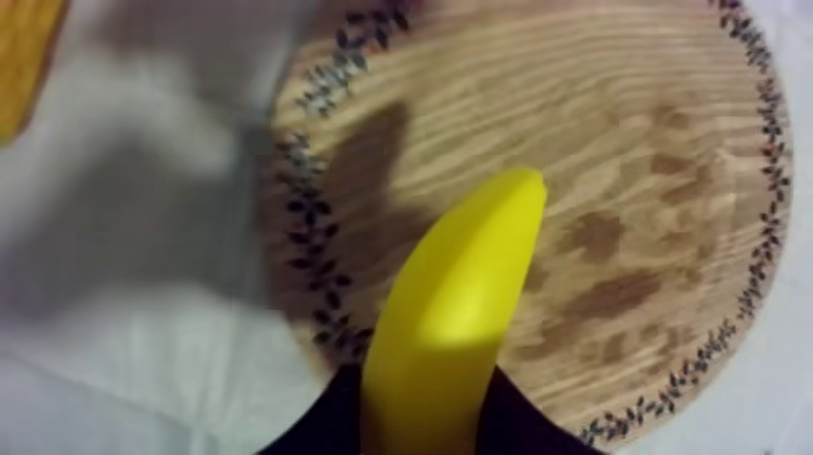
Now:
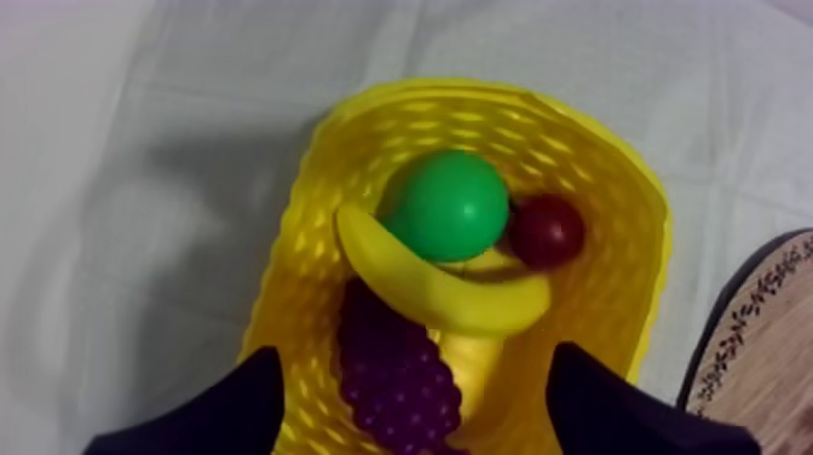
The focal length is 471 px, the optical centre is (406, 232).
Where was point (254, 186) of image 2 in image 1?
out of view
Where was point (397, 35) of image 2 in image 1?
out of view
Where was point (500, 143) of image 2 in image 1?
out of view
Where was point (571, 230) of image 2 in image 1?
out of view
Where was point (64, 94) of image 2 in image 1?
out of view
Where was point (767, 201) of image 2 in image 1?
out of view
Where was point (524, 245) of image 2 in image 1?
out of view
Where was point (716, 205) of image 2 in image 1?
out of view
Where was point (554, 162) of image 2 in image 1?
out of view
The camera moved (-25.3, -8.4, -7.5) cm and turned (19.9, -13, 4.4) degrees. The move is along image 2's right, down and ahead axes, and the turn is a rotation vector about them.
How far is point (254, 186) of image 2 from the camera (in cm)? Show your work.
In image 1: out of view, so can't triangulate
Depth by eye ≈ 34.2 cm
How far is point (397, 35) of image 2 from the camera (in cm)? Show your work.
In image 1: out of view, so can't triangulate
Depth by eye ≈ 34.7 cm
